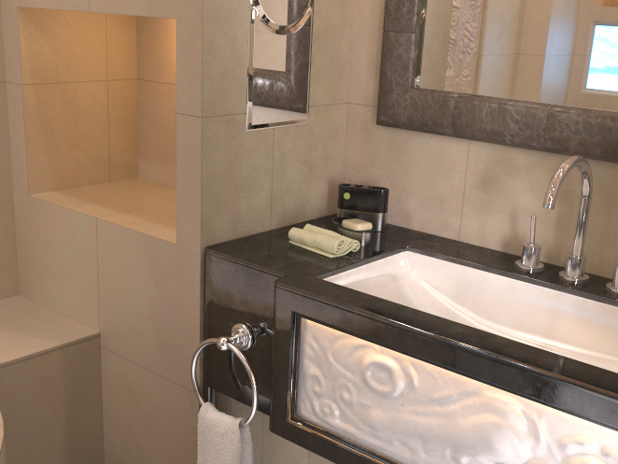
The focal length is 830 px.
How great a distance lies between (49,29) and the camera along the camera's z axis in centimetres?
218

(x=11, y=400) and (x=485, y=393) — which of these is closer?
(x=485, y=393)

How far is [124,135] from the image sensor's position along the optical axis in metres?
2.44

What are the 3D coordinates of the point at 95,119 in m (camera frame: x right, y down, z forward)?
(-0.60, -0.32, 2.35)

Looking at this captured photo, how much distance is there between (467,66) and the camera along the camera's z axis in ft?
6.07

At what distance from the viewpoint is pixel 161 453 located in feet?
6.72

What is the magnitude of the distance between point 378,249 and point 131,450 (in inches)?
34.0

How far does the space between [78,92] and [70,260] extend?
48 cm

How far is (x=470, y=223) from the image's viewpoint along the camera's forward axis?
1933 millimetres

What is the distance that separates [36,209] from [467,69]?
1.18m

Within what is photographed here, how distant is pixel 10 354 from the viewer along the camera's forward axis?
197cm

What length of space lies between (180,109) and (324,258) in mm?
441

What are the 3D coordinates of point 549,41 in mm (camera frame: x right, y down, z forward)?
(491, -389, 1720)

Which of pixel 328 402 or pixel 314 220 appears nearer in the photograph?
pixel 328 402

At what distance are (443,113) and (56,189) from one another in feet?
3.60

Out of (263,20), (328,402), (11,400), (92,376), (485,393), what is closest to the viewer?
(485,393)

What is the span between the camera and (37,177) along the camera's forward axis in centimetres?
224

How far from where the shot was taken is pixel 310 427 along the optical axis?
64.3 inches

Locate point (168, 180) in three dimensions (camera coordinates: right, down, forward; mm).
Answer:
(-411, -150, 2422)

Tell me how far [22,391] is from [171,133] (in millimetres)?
831

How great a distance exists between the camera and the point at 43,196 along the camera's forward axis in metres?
2.23

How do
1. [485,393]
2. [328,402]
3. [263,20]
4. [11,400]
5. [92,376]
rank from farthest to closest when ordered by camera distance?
[92,376] → [11,400] → [263,20] → [328,402] → [485,393]
